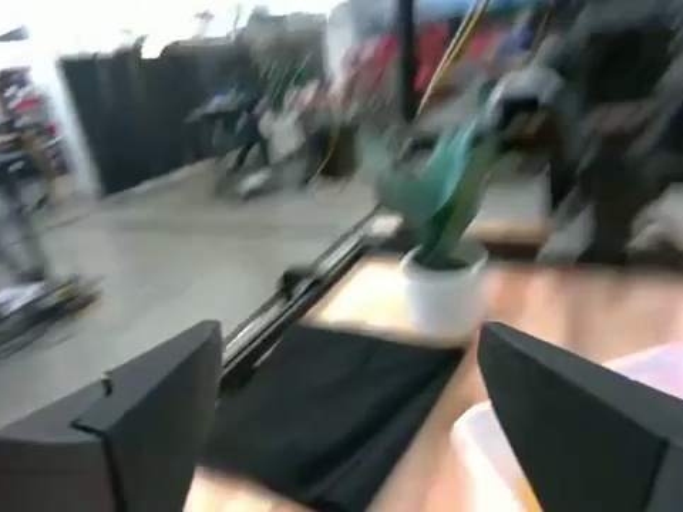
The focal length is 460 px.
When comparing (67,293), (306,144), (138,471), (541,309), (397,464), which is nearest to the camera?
(138,471)

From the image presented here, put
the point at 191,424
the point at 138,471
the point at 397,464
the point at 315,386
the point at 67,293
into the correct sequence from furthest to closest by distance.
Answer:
the point at 67,293 → the point at 315,386 → the point at 397,464 → the point at 191,424 → the point at 138,471

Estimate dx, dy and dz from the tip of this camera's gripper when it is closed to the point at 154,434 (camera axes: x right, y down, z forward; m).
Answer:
(-0.032, 0.008, -0.040)

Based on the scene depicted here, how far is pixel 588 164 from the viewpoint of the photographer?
0.472 metres

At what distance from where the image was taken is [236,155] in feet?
15.568

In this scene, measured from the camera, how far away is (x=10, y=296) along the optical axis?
2830mm

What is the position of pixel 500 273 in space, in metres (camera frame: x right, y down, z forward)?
(0.272, 0.031, 0.816)

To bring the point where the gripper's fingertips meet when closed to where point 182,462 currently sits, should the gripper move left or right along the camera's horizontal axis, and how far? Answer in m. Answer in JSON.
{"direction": "left", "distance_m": 0.031}

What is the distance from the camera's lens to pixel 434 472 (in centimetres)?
43.6

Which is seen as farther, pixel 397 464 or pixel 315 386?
pixel 315 386

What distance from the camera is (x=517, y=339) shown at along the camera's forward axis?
0.313 feet

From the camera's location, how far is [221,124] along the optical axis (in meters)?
4.645

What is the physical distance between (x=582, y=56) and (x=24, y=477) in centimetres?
53.2

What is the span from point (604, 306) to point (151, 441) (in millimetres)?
736

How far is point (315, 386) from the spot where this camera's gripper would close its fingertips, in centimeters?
46.8

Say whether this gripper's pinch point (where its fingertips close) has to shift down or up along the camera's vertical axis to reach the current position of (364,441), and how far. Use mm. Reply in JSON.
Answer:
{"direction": "down", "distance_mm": 168}

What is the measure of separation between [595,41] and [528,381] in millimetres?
468

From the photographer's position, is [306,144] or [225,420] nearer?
[225,420]

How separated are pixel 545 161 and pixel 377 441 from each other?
0.334 metres

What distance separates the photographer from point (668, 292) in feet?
2.294

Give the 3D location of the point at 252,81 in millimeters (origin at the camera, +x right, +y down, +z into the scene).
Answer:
(-891, -1732, 4539)

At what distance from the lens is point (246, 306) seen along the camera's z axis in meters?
2.823

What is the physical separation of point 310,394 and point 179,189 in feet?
17.744

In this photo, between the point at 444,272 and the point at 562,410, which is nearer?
the point at 562,410

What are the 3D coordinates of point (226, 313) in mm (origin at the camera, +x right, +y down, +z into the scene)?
(-701, 352, 2764)

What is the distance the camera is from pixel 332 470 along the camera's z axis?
435 mm

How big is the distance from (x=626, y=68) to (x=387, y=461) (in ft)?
1.395
